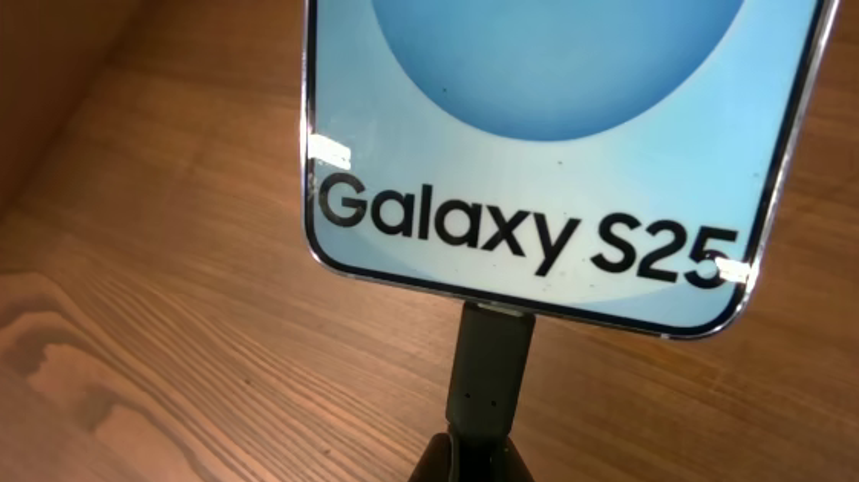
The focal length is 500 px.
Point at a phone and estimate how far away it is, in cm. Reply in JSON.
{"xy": [547, 138], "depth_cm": 6.6}
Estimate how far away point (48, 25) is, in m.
0.627
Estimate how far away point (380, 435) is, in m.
0.393
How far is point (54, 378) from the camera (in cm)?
51.8
